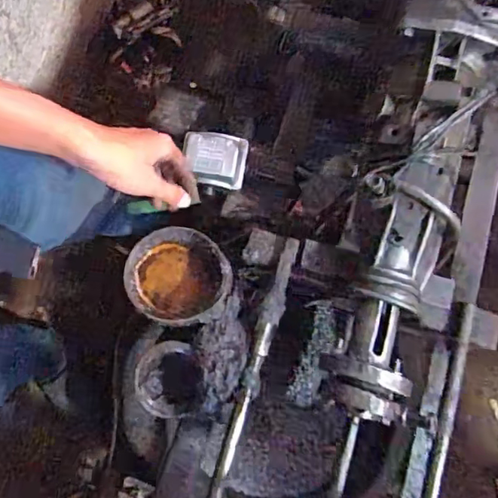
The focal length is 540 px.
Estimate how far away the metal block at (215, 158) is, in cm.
72.2
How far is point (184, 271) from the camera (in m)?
0.635
